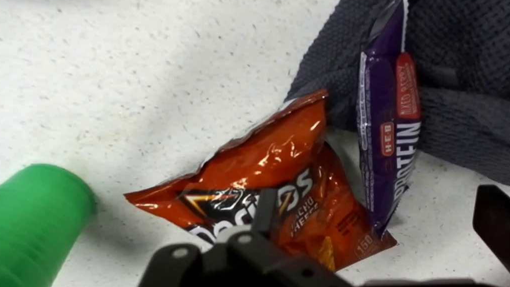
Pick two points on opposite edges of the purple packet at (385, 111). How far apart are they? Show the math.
True size ≈ 3.3 cm
Opposite edges: (357, 111), (420, 113)
Size in the image = √((420 - 357)² + (113 - 111)²) = 63 px
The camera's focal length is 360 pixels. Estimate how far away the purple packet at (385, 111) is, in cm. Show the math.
Depth = focal length · true size / size in the image = 360 · 3.3 / 63 = 18.9 cm
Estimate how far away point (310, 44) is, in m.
0.21
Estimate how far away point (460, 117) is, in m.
0.20
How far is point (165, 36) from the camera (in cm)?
21.0
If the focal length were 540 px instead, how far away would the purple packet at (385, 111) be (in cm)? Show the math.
Depth = focal length · true size / size in the image = 540 · 3.3 / 63 = 28.3 cm
